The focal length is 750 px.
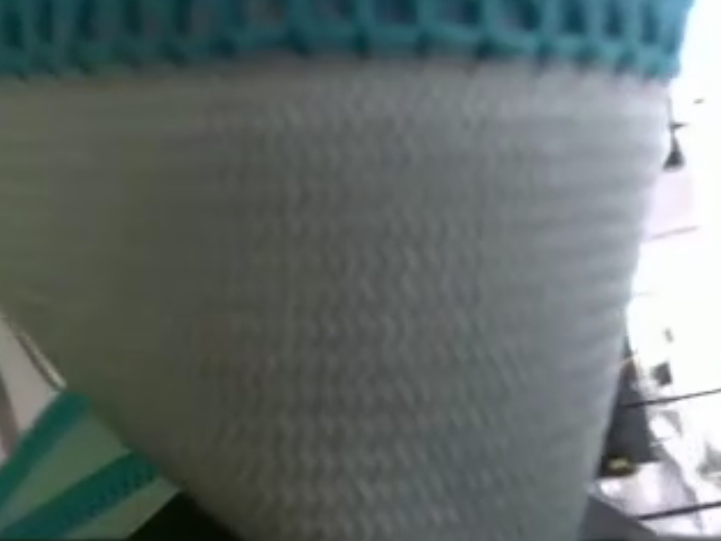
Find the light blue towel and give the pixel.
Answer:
(431, 532)

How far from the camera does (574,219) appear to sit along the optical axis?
0.184 feet

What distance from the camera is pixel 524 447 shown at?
0.062 m

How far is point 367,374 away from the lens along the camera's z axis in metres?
0.059

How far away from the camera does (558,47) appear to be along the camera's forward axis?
5.2cm

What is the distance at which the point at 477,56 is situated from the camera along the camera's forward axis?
0.051 m

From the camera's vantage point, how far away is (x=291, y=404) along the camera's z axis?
0.195 ft

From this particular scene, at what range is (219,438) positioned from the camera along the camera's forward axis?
2.33 inches

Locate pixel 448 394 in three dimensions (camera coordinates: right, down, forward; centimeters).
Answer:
(0.7, 1.0, 6.1)

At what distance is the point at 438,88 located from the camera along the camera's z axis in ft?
0.168
